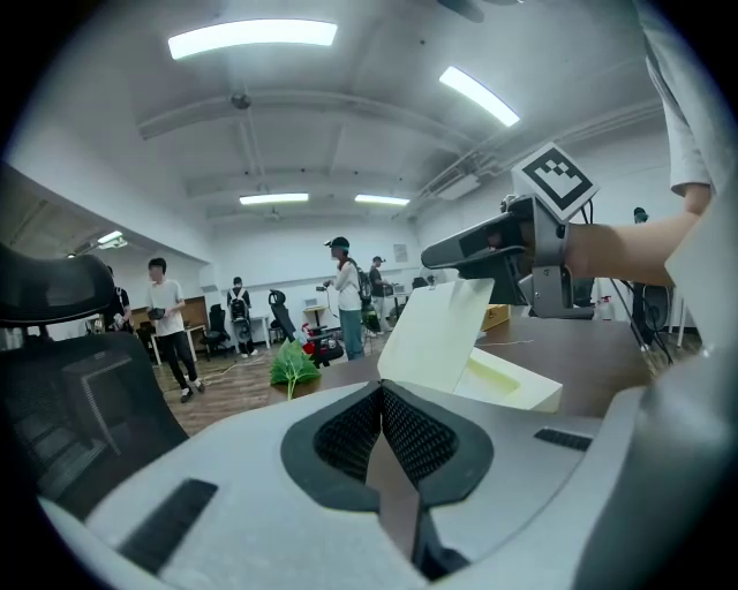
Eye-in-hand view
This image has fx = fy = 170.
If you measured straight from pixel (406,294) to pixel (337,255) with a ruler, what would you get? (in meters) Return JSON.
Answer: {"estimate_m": 2.519}
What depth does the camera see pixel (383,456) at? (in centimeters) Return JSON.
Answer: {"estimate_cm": 21.6}
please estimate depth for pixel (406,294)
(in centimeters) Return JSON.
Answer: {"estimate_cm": 405.8}
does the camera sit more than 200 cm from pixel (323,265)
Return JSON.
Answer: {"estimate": true}
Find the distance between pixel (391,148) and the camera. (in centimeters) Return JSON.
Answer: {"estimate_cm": 257.4}
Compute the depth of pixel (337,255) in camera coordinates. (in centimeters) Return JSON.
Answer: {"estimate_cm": 184.9}
